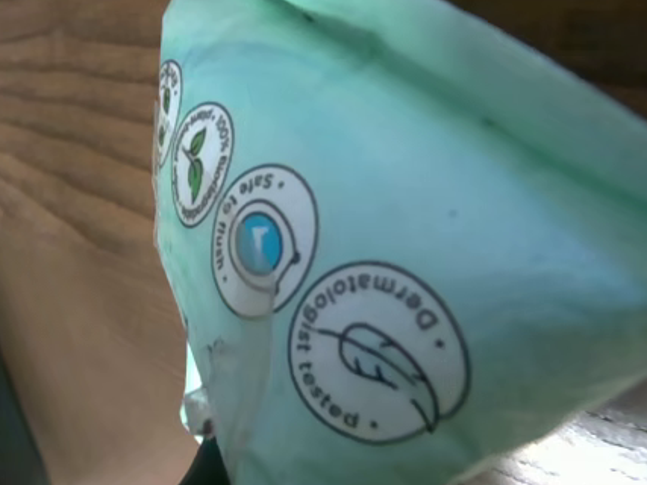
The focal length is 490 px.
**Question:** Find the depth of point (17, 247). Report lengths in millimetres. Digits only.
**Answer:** 208

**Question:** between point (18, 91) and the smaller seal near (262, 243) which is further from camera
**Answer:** point (18, 91)

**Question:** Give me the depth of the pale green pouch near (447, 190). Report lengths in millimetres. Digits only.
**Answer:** 60

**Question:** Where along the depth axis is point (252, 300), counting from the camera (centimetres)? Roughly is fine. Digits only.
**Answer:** 7

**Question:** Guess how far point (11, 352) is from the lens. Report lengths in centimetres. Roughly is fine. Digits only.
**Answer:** 28

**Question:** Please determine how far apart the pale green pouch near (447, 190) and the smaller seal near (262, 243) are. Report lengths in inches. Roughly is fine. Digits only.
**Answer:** 1

